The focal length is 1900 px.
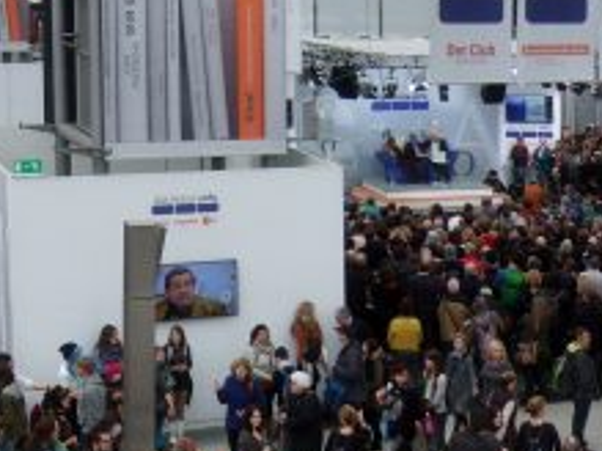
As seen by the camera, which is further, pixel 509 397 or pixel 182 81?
pixel 182 81

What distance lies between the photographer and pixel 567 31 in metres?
21.6

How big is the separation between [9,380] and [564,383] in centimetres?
481

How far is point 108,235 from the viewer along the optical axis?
17295mm

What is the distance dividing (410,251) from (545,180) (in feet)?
40.7

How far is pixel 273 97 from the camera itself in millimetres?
18023

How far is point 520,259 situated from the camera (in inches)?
770

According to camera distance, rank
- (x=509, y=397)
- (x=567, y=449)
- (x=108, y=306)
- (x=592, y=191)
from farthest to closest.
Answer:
(x=592, y=191) > (x=108, y=306) > (x=509, y=397) > (x=567, y=449)

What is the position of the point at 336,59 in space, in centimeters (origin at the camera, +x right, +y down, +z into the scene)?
(66, -305, 3499)

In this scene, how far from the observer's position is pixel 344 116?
3433cm

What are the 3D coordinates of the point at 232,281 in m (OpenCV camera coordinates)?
(-0.63, 0.52, 17.58)

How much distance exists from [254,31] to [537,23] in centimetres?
486

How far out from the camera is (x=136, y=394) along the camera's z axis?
1192 centimetres

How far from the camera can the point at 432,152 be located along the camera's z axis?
34.2m

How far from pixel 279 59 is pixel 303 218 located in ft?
4.98

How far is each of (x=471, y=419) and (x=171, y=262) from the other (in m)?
4.97

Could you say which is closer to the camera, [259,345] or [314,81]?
[259,345]

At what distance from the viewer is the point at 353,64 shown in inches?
1362

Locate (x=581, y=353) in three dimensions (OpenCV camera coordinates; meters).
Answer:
(2.41, 1.10, 16.17)

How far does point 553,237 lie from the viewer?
20.9 m

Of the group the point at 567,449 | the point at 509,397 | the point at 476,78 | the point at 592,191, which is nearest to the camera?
the point at 567,449

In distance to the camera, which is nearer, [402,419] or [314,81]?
[402,419]

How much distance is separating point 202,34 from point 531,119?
58.9ft
